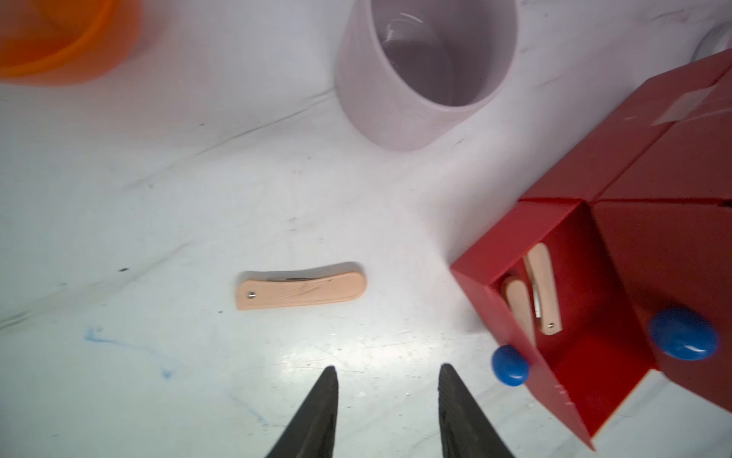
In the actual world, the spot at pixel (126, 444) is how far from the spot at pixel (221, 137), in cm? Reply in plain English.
The segment joining the spot at pixel (126, 444) and the spot at pixel (221, 137) has a length of 22.4cm.
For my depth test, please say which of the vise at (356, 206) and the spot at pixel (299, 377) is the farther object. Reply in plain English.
The camera can't see the vise from here.
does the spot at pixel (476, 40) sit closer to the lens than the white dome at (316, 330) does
I'd need a view that shows the white dome, and this one doesn't.
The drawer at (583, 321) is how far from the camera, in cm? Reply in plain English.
The drawer at (583, 321) appears at a camera distance of 29.4cm.
